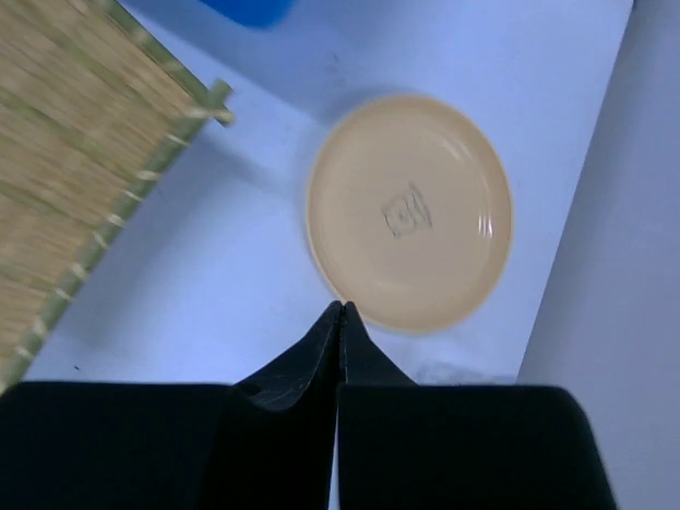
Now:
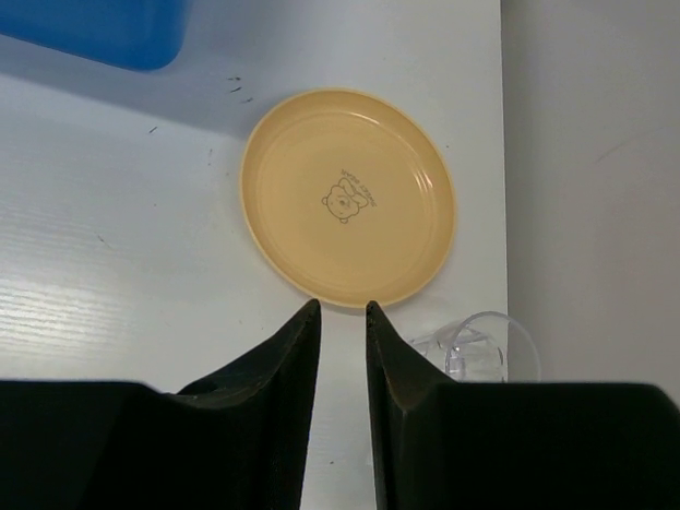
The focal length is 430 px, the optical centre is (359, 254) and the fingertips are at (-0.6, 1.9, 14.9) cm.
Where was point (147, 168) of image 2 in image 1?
[226, 133]
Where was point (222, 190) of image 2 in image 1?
[291, 174]
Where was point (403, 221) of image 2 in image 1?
[453, 248]
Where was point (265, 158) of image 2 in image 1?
[341, 153]
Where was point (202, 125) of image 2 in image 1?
[291, 101]
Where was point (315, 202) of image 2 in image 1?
[376, 210]
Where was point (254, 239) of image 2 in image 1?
[309, 236]
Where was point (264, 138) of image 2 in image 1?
[347, 133]
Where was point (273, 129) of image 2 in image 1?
[357, 126]
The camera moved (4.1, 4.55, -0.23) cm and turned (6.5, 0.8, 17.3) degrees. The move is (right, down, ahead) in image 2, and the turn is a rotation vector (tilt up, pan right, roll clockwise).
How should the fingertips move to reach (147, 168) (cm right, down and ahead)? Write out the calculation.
In image 1: (226, 133)
Lens distortion: small
Corrected for the turn = (226, 133) rotated by (-6.5, -0.8, -17.3) degrees = (200, 228)
Shift in y = 228 - 168 = 60 px
Pixels from centre = 228 - 254 = -26 px
Depth = (focal length * move down - pixels from centre * move ahead) / shift = (430 * 4.55 - (-26) * (-0.23)) / 60 = (1956.5 - 5.98) / 60 = 1950.52 / 60 = 32.5 cm
Right of the camera = (x - centre x) * depth / focal length = (147 - 359) * 32.5 / 430 = -16.0 cm
Down from the camera = (y - centre y) * depth / focal length = (168 - 254) * 32.5 / 430 = -6.5 cm
Offset = (right, down, depth) - fingertips = (-16.0, -6.5, 32.5) - (-0.6, 1.9, 14.9) = (-15.4, -8.4, 17.6) cm
If I closed now, would that point be between the fingertips? no
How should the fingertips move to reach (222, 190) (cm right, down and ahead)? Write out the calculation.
In image 1: (291, 174)
Lens distortion: small
Corrected for the turn = (291, 174) rotated by (-6.5, -0.8, -17.3) degrees = (272, 247)
Shift in y = 247 - 190 = 57 px
Pixels from centre = 247 - 254 = -7 px
Depth = (focal length * move down - pixels from centre * move ahead) / shift = (430 * 4.55 - (-7) * (-0.23)) / 57 = (1956.5 - 1.61) / 57 = 1954.89 / 57 = 34.3 cm
Right of the camera = (x - centre x) * depth / focal length = (222 - 359) * 34.3 / 430 = -10.9 cm
Down from the camera = (y - centre y) * depth / focal length = (190 - 254) * 34.3 / 430 = -5.1 cm
Offset = (right, down, depth) - fingertips = (-10.9, -5.1, 34.3) - (-0.6, 1.9, 14.9) = (-10.3, -7.0, 19.4) cm
If I closed now, would that point be between the fingertips? no
